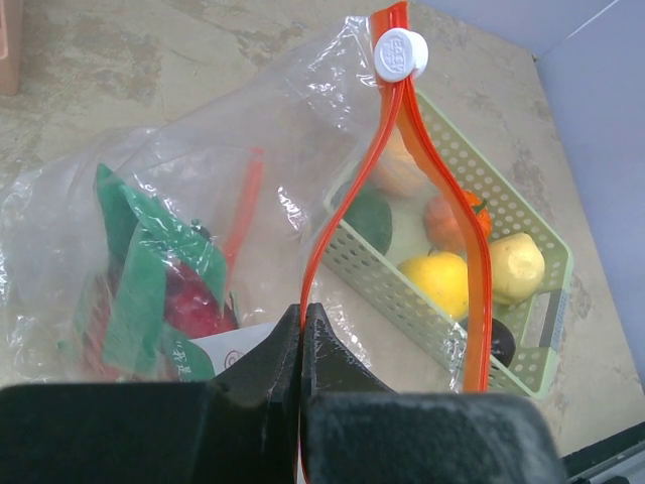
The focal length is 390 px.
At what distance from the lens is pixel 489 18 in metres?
0.712

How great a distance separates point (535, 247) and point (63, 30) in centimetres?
52.8

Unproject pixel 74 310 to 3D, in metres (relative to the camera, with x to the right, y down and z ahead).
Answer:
(-0.181, 0.046, 0.276)

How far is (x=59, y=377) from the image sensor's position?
264 mm

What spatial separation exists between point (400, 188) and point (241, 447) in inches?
17.49

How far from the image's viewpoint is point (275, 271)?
371 mm

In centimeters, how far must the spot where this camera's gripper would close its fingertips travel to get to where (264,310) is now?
21.4

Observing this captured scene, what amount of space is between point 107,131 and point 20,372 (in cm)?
19.8

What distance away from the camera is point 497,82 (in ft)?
2.263

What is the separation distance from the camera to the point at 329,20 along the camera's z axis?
0.519m

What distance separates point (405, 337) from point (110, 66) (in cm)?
39.1

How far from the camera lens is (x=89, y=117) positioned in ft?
1.083

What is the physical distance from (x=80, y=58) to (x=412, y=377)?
438mm

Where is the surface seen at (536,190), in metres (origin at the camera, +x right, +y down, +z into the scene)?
(0.347, -0.092, 0.646)

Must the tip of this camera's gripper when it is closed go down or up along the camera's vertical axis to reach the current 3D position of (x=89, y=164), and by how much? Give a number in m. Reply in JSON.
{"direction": "up", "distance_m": 0.090}

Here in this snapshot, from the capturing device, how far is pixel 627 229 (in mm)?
681

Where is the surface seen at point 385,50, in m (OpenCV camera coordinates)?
(0.018, -0.059, 0.118)

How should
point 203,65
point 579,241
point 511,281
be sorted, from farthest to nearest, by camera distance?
point 579,241 > point 511,281 > point 203,65

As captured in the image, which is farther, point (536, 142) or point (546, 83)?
point (546, 83)

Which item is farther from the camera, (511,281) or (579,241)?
(579,241)

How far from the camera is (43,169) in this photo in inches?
11.85

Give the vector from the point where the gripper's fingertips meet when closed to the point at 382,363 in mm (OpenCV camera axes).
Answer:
(64, 95, 250)

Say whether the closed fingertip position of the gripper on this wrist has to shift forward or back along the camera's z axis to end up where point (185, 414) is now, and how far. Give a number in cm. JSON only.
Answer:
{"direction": "back", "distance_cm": 11.7}

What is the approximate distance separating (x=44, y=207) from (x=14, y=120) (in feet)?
0.248

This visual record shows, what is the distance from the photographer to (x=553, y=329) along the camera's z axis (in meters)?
0.416

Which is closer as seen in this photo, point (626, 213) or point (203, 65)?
point (203, 65)

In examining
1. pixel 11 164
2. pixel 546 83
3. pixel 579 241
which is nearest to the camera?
pixel 11 164
